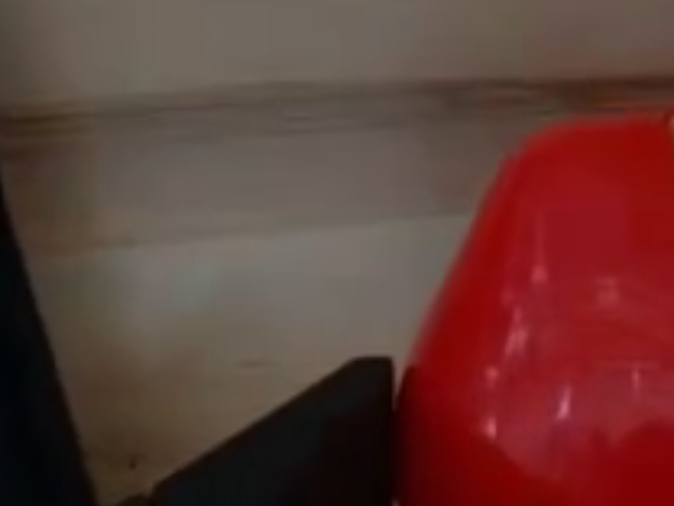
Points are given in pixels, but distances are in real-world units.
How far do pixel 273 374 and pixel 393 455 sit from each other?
5.6 centimetres

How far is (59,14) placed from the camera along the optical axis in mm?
151

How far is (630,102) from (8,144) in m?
0.088

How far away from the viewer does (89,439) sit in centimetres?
17.2

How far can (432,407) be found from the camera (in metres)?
0.099

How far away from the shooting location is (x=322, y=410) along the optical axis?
0.094m

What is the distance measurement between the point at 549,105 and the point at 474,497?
0.056 meters

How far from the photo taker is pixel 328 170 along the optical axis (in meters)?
0.144

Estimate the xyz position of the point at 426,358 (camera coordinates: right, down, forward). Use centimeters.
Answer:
(0.9, 1.0, 10.2)

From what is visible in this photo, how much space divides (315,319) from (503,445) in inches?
2.45

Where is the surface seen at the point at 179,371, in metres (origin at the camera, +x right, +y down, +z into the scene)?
(-0.022, 0.017, 0.162)

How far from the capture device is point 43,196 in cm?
16.1

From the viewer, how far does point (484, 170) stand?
5.35 inches

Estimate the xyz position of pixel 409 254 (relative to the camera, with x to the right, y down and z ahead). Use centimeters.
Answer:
(1.0, 0.0, 14.3)

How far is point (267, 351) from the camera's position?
0.513 ft

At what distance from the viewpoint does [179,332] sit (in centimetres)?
16.0

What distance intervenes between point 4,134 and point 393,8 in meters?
0.060

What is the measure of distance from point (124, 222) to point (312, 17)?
4.1cm
